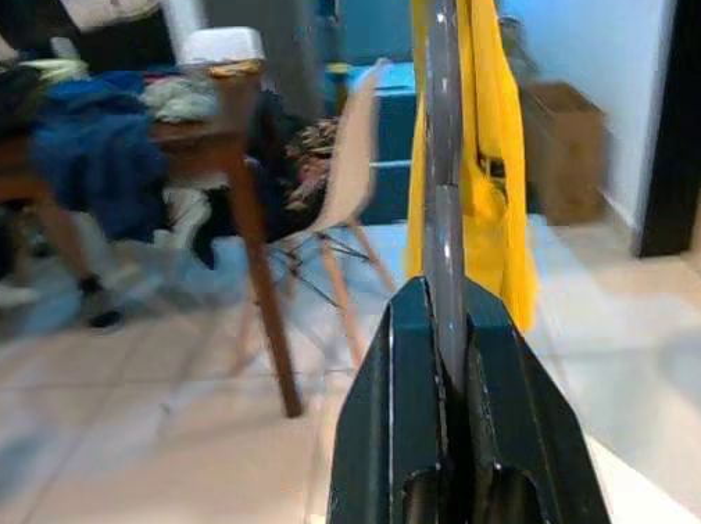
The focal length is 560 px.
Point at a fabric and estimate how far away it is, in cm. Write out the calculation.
Location: (96, 155)
Endpoints: (32, 157), (165, 161)
Size in the image = sqrt((165 - 32)^2 + (161 - 157)^2) = 133 px
Actual size ≈ 20.4 cm
Depth = focal length * actual size / size in the image = 560 * 20.4 / 133 = 85.9 cm
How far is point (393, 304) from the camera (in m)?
0.090
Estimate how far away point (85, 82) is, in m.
1.058
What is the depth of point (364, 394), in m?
0.075
